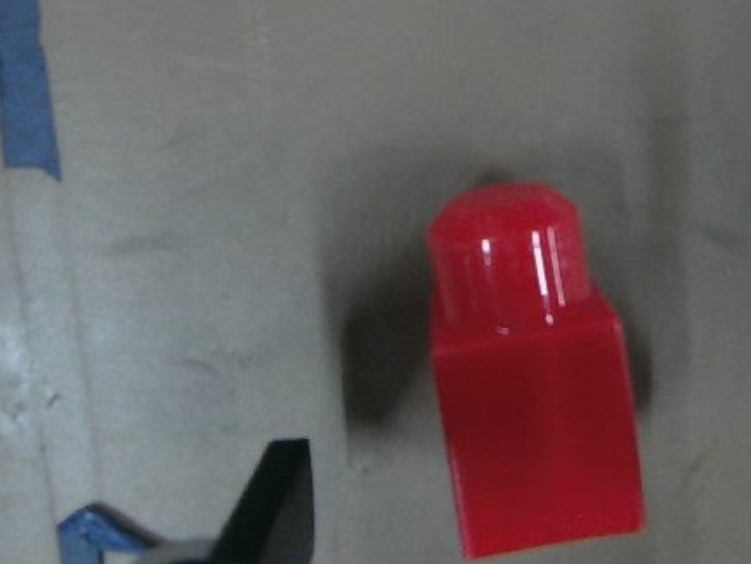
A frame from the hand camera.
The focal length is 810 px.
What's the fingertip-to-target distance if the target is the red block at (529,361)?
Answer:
41 millimetres
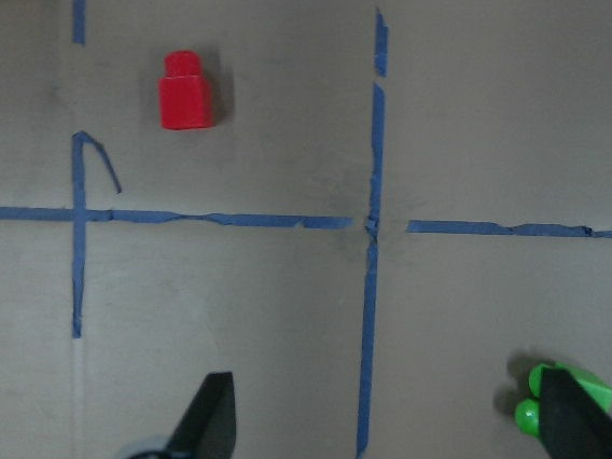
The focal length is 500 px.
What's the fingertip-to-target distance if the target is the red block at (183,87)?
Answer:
282 millimetres
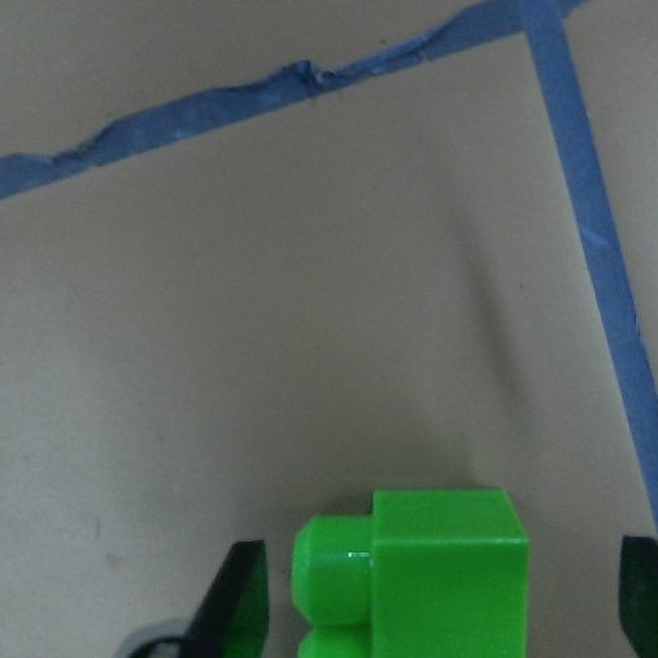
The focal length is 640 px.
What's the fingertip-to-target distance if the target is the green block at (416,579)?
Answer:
10 millimetres
